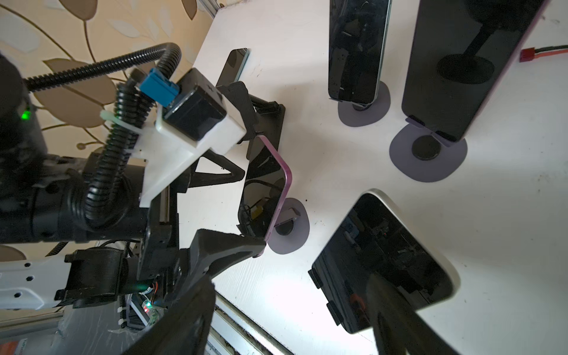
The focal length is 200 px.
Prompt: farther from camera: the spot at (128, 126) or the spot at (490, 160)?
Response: The spot at (490, 160).

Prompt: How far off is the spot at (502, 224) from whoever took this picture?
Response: 212 mm.

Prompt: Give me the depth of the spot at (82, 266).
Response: 331 mm.

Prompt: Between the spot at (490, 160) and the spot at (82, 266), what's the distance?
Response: 609 mm.

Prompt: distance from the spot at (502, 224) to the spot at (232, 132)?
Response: 289 mm.

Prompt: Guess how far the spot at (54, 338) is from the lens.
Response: 539 mm.

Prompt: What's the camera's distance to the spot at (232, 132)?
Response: 151 mm.

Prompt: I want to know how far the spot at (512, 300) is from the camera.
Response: 194 mm.

